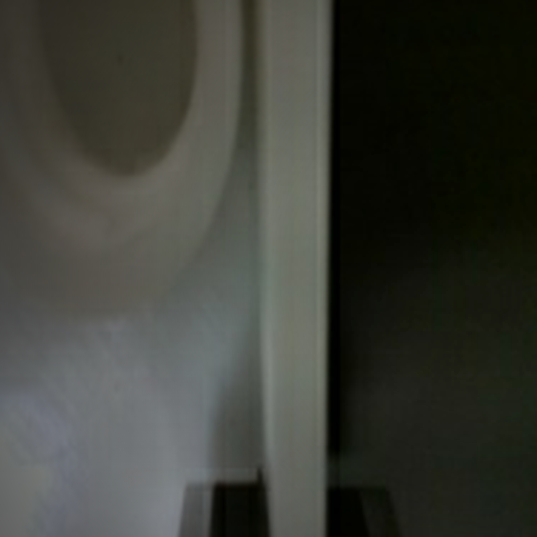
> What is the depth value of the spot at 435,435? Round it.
0.11 m.
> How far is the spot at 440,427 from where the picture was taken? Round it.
0.11 m.
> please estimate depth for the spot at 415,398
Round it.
0.10 m.
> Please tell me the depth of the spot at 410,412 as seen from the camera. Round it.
0.11 m.
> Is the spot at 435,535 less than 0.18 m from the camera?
Yes.
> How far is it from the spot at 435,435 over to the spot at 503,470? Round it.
0.02 m.
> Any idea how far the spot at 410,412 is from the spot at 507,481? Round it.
0.03 m.
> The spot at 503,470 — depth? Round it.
0.11 m.
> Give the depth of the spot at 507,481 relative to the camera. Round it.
0.11 m.
